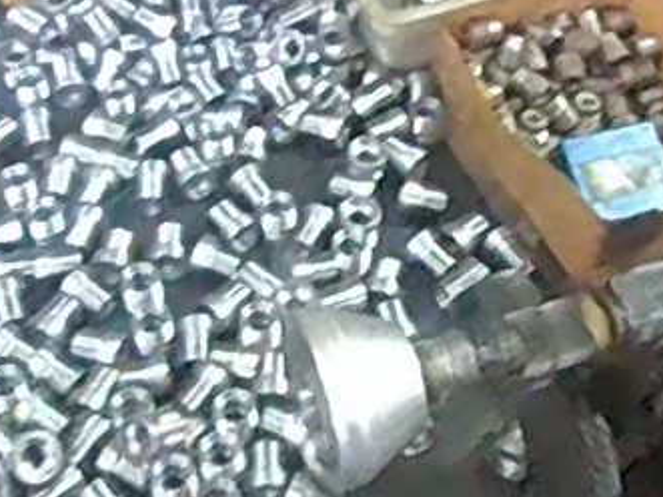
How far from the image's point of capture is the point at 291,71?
0.62m

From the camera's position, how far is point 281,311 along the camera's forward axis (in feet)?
1.72

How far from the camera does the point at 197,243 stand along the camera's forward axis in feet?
1.81

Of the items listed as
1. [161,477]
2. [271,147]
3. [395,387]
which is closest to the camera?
[395,387]

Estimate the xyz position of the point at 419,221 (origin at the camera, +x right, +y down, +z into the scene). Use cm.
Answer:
(4.5, -1.4, 57.7)

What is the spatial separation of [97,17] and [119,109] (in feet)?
0.18

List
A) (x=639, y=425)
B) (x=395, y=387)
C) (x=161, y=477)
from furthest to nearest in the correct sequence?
(x=161, y=477), (x=639, y=425), (x=395, y=387)

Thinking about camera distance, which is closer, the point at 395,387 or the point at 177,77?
the point at 395,387

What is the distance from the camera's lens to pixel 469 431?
1.650ft

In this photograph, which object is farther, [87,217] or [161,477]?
[87,217]

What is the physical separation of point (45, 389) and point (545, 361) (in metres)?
0.25

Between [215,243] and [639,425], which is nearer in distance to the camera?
[639,425]

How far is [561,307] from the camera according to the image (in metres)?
0.36

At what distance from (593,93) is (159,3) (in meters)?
0.25

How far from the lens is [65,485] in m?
0.47

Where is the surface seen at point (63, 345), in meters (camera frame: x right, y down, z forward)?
(-0.124, 0.045, 0.513)

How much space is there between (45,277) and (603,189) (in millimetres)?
278

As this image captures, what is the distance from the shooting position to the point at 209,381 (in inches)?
19.74

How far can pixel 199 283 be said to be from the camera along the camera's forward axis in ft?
1.76

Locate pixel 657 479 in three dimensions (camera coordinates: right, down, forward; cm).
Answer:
(13.8, 9.7, 49.7)

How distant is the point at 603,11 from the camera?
645 millimetres

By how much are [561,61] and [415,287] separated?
167 millimetres

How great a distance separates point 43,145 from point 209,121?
0.09 m
